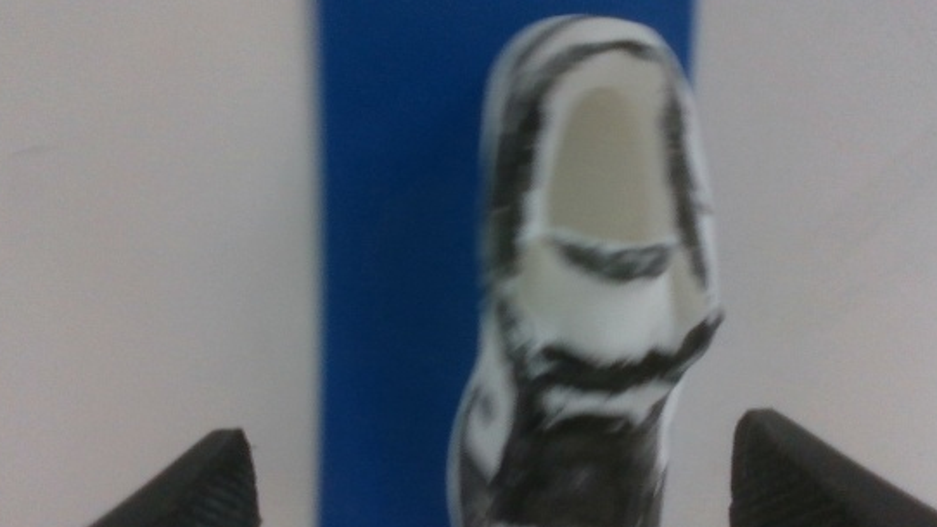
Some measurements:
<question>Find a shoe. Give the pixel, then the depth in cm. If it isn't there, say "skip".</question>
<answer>(x=592, y=334), 15.0cm</answer>
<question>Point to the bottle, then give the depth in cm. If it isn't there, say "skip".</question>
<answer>skip</answer>
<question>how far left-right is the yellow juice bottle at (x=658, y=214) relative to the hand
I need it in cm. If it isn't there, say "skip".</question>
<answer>skip</answer>
